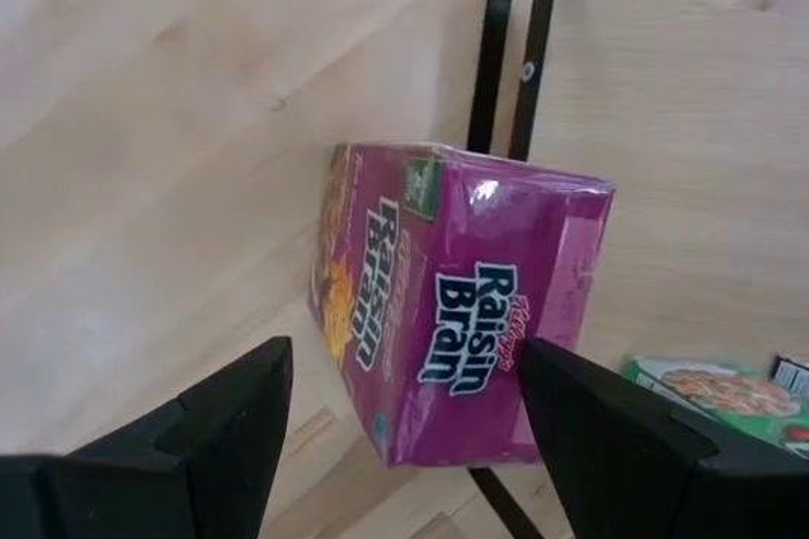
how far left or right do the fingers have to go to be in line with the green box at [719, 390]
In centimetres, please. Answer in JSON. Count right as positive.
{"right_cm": 14.1}
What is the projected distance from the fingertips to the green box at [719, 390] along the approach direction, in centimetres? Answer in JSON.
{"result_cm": 8.4}
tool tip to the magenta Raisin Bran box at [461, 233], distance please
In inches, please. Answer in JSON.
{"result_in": 1.2}
